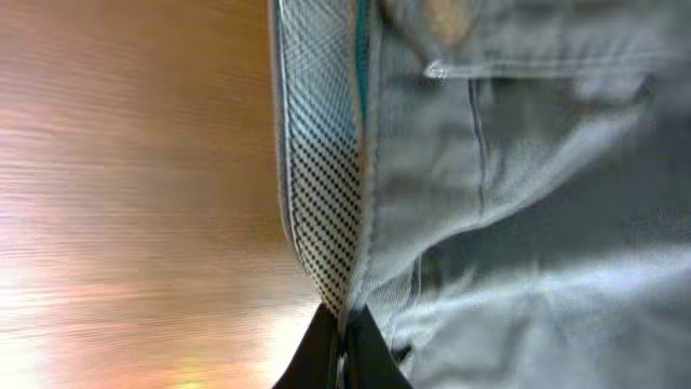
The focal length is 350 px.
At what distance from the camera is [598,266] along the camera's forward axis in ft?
0.733

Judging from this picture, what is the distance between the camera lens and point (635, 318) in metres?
0.261

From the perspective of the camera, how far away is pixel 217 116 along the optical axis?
120 millimetres

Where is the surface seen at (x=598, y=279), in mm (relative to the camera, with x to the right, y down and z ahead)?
(168, 55, 230)

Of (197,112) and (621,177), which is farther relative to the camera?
(621,177)

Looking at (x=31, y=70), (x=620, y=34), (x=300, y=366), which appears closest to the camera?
(x=300, y=366)

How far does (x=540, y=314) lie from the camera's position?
9.08 inches

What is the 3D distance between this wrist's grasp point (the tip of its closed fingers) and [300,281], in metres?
0.078

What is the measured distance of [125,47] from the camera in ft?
0.336

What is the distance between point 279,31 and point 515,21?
0.094 metres

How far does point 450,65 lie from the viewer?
0.139m

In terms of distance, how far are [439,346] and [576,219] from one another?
4.35 inches

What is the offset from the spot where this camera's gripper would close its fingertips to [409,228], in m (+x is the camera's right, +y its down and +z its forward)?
(0.031, -0.019, 0.067)

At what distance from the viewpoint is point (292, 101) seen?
11.9 cm

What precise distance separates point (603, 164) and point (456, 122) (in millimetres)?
106

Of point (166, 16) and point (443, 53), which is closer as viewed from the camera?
point (166, 16)

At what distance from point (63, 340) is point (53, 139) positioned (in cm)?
8.8

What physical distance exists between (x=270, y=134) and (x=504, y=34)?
4.00 inches

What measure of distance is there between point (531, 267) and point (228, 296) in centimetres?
16.8

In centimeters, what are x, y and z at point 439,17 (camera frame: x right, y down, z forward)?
(3.5, -6.5, 12.8)

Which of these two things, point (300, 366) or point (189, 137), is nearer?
point (300, 366)

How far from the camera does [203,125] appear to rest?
0.395 feet

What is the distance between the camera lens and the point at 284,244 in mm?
156

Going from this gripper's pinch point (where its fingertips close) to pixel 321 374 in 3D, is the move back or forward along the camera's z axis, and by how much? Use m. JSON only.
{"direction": "back", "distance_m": 0.036}

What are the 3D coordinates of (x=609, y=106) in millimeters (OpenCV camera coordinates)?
(134, -46, 176)

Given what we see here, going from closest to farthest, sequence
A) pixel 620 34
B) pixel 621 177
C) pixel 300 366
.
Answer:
pixel 300 366 < pixel 620 34 < pixel 621 177

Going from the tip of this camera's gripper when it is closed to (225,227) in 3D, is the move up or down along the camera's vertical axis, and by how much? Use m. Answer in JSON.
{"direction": "up", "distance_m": 0.021}
